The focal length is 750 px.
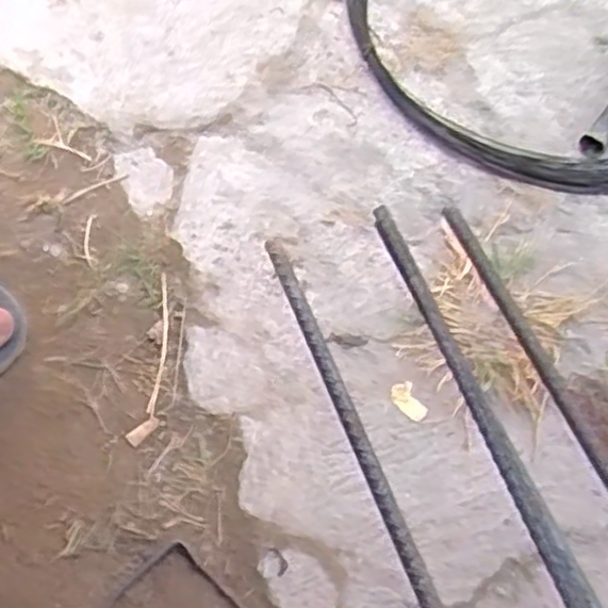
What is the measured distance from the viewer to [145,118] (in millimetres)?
628

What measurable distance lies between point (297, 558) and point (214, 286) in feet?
0.681

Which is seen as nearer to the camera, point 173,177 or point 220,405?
point 220,405

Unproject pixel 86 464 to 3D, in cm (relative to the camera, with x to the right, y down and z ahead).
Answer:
(-15.1, 11.1, 50.2)

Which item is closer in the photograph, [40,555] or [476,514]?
[40,555]

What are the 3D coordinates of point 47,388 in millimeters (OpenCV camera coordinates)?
(-188, 62, 528)

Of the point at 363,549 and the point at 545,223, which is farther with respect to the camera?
the point at 545,223

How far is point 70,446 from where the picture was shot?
508mm

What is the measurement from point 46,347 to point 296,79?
0.332 m

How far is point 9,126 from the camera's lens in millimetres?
618

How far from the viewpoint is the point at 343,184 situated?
2.112ft

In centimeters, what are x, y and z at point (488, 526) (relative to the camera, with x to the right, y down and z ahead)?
(12.2, 15.0, 51.9)

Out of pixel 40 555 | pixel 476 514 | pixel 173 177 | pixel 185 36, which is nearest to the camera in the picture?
pixel 40 555

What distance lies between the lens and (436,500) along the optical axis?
518 mm

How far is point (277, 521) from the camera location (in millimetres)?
496

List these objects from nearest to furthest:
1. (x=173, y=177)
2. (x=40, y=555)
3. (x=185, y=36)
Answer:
1. (x=40, y=555)
2. (x=173, y=177)
3. (x=185, y=36)

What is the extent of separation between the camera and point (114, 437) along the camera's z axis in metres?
0.514

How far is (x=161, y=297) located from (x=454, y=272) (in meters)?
0.231

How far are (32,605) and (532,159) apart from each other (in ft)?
1.766

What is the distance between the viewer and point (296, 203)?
2.046 ft

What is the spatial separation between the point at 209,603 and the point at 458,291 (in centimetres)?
29.9

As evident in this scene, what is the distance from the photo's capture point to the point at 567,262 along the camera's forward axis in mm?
639

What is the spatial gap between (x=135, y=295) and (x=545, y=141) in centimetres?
39.2
